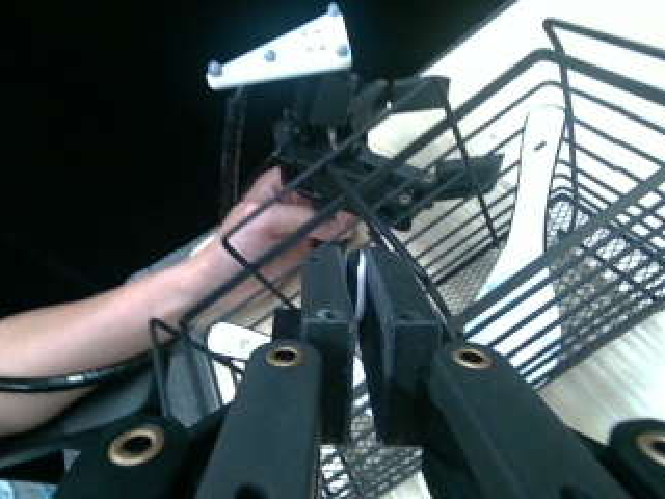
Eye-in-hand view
The surface at (63, 211) lies at a distance from the surface at (248, 77) of about 1.006 m.
The direct distance between the surface at (125, 107) and the surface at (481, 441) works out to 1.021 m.
Between the surface at (125, 107) and the surface at (77, 269), the one that lies farther from the camera is the surface at (77, 269).
The surface at (63, 211) lies at roughly 1.028 m from the camera.
